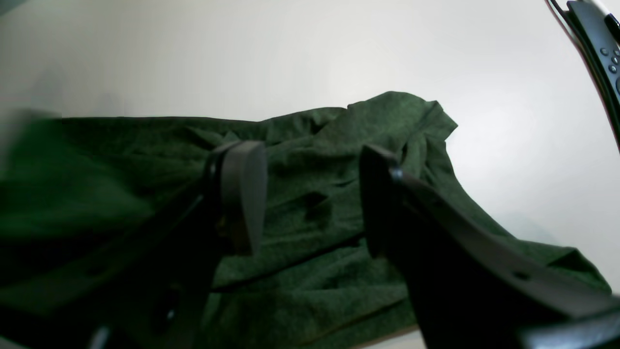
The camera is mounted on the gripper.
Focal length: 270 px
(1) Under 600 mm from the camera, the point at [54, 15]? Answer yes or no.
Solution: Yes.
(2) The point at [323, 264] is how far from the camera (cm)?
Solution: 18.5 cm.
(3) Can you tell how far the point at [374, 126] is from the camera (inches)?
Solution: Maybe 8.2 in.
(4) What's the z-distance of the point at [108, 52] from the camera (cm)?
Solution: Roughly 29.7 cm from the viewpoint.
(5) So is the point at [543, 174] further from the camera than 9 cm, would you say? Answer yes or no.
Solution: Yes.
